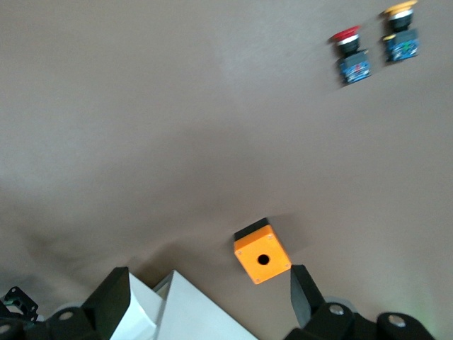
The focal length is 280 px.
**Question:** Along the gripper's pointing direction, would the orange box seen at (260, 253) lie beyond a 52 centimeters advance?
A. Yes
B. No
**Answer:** B

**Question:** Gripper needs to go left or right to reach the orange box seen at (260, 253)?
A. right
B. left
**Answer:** A

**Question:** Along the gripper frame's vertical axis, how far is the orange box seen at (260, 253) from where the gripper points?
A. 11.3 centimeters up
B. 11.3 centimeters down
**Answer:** B

